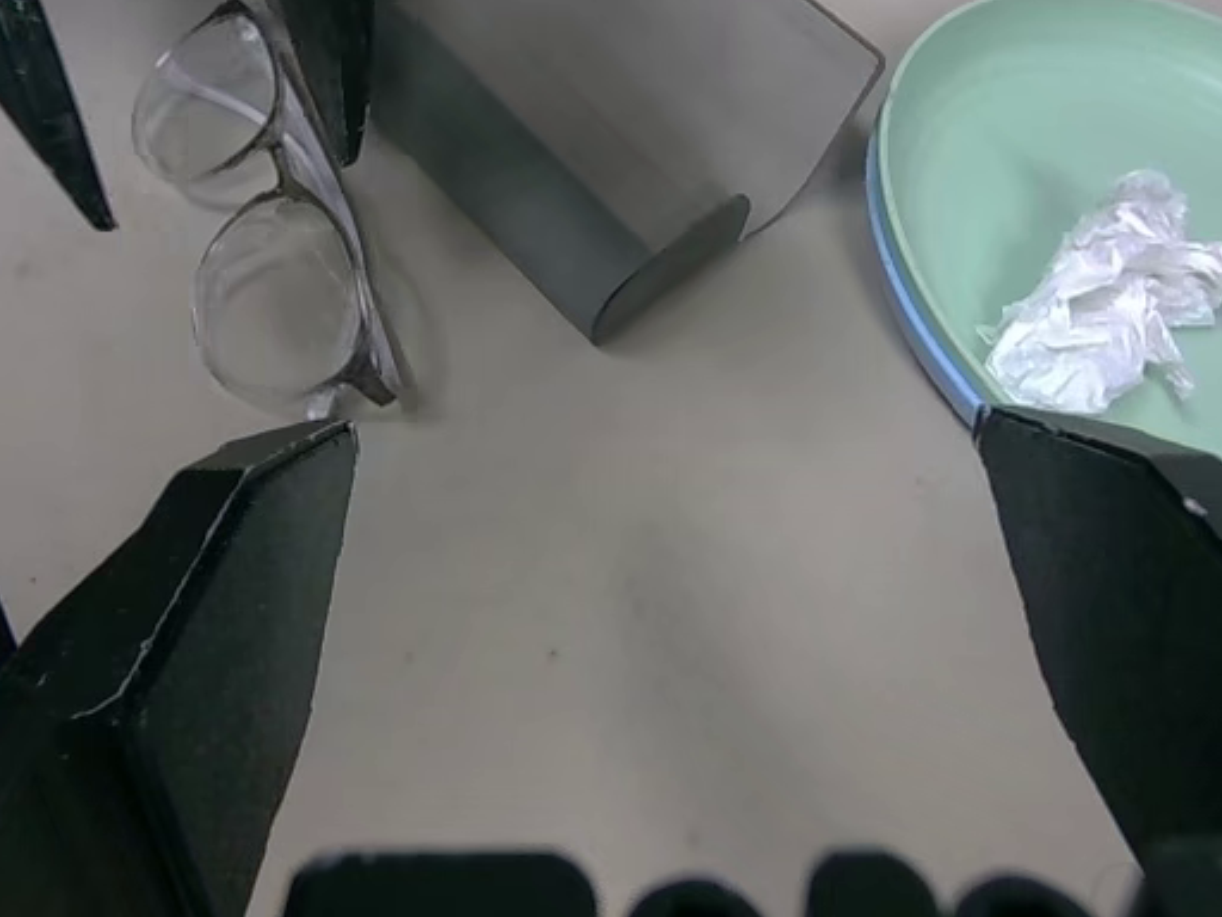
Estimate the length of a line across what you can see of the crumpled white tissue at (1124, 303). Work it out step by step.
Actual size ≈ 4.0 cm
Endpoints: (1060, 245), (1182, 356)
Apparent size = √((1182 − 1060)² + (356 − 245)²) = 165 px
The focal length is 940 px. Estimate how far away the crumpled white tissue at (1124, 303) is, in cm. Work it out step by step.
Distance = focal length × actual size / apparent size = 940 × 4.0 / 165 = 22.8 cm
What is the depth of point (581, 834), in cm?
18.1
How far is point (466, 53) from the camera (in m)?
0.26
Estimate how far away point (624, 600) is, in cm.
20.4
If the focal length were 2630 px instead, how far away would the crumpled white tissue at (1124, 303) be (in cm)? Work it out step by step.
Distance = focal length × actual size / apparent size = 2630 × 4.0 / 165 = 63.8 cm
